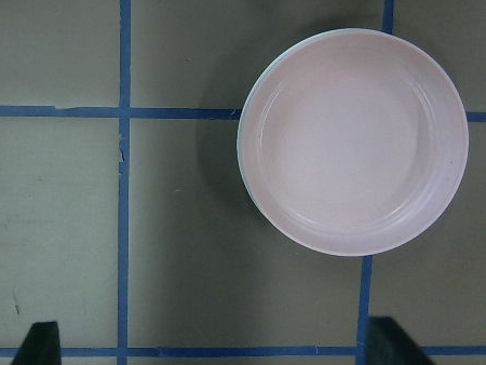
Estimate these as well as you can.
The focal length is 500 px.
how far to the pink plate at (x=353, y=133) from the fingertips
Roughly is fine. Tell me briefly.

Roughly 0.36 metres.

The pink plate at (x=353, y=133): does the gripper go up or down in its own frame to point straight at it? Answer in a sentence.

Move up.

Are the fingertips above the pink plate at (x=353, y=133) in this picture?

No.

